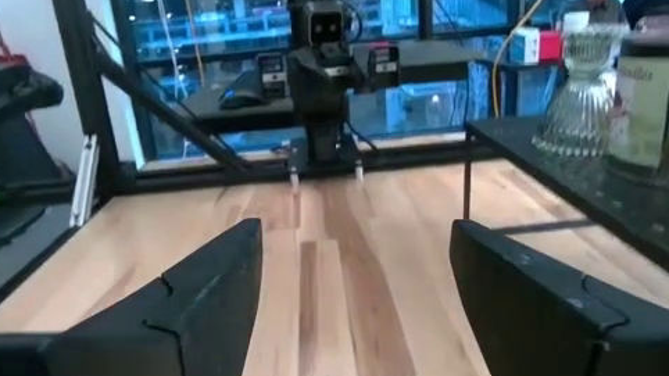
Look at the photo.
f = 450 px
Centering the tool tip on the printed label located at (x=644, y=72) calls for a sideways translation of 191 millimetres right.
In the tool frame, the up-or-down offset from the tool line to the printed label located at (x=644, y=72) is 10 millimetres up.
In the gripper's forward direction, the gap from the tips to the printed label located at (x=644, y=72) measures 181 millimetres.
